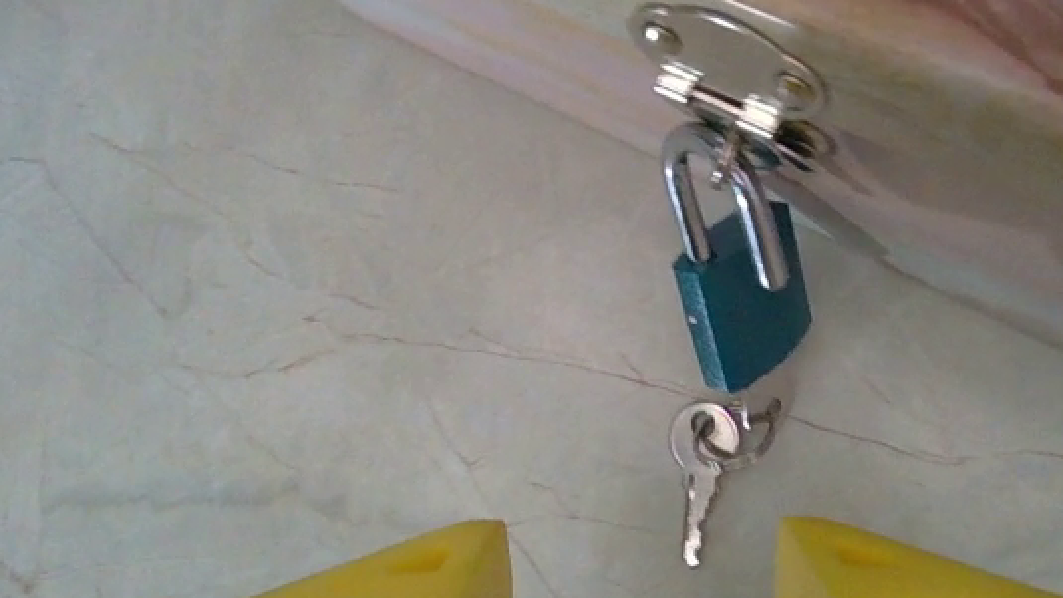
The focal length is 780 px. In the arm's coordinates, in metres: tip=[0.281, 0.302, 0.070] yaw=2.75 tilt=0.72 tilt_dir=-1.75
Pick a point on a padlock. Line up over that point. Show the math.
Padlock: pixel (752, 316)
Going straight down, the gripper lands at: (694, 521)
Gap right in the image ~ 0.013 m
Gap up in the image ~ 0.034 m
Image right, in the arm's axes = (cos(yaw), sin(yaw)) = (cos(2.75), sin(2.75)) = (-0.924, 0.382)
Image up, in the arm's axes = (-sin(yaw), cos(yaw)) = (-0.382, -0.924)
Move = gap right * image right + gap up * image up = 0.013 * (-0.924, 0.382) + 0.034 * (-0.382, -0.924) = (-0.025, -0.026) m
Goal = tip + move = (0.281, 0.302) + (-0.025, -0.026) = (0.256, 0.276) m
Distance to move = sqrt((-0.025)**2 + (-0.026)**2) = 0.036 m
Already lined up (within 0.02 m)? 0.036 >= 0.02, so no
